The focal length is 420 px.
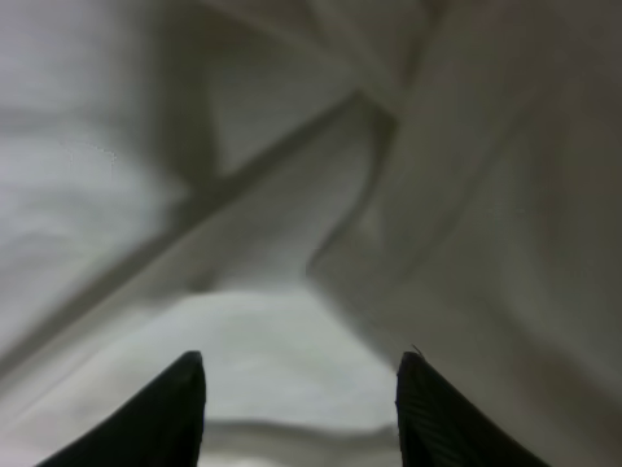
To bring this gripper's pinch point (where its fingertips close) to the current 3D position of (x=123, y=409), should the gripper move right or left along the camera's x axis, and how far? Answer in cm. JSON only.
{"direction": "left", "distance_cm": 2.8}

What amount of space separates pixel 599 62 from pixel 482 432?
150 millimetres

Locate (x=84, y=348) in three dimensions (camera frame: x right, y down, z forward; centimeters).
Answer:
(-7.3, 3.7, 13.4)

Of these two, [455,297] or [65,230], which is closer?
[65,230]

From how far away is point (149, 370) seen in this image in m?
0.145

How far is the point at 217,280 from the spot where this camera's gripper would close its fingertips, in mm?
57

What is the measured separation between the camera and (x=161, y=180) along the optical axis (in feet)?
0.401

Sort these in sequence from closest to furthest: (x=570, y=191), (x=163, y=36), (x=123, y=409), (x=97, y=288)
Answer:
(x=123, y=409), (x=163, y=36), (x=97, y=288), (x=570, y=191)

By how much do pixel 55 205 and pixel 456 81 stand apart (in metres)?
0.129

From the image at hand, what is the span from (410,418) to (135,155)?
97mm

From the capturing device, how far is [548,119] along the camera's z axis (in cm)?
15.5

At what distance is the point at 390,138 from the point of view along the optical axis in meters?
0.139

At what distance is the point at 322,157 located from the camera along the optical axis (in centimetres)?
13.5

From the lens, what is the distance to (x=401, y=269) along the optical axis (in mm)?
162

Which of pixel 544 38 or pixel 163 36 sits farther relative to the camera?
pixel 544 38

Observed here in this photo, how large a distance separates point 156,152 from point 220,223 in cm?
2.9

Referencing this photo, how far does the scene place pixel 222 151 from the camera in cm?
12.4

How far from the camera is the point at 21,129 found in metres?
0.106

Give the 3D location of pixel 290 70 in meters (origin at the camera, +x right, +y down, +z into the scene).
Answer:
(-0.006, -0.047, 0.121)

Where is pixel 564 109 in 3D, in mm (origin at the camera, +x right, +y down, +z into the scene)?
(93, -46, 155)

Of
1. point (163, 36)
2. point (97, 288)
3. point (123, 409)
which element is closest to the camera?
point (123, 409)

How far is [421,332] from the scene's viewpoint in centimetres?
17.8

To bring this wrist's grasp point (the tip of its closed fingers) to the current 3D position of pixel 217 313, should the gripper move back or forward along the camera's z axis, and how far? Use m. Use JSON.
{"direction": "forward", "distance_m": 0.050}

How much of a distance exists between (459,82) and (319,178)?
0.184ft

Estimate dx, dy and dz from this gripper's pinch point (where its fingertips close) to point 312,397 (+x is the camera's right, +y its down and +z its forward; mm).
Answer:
(3, 33, 79)

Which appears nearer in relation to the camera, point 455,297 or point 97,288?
point 97,288

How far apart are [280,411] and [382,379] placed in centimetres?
4.6
